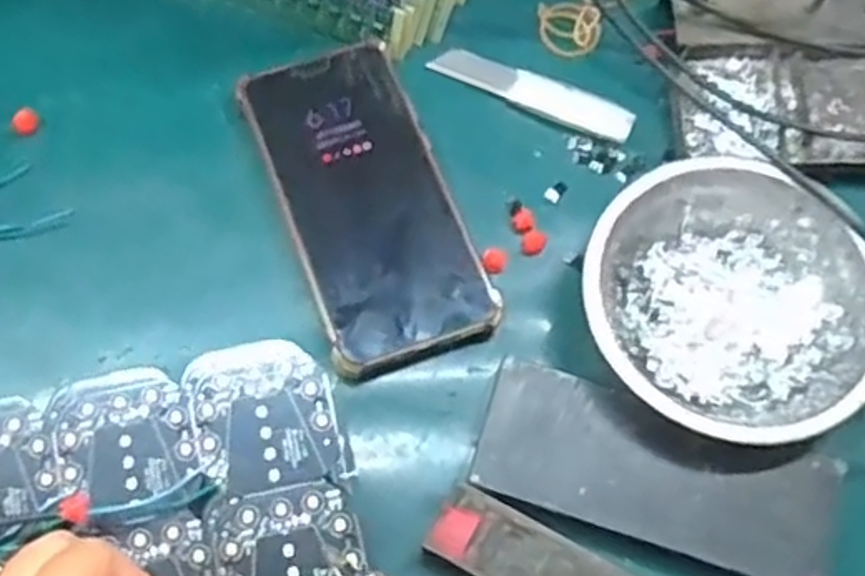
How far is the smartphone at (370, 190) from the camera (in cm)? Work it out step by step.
Edges: (318, 56), (426, 355)
Actual span parallel to the image plane ≈ 15.0 cm
Span in the image = √((426 - 318)² + (355 - 56)²) = 318 px
Focal length ≈ 940 px
Distance = focal length × actual span / span in the image = 940 × 15.0 / 318 = 44.3 cm
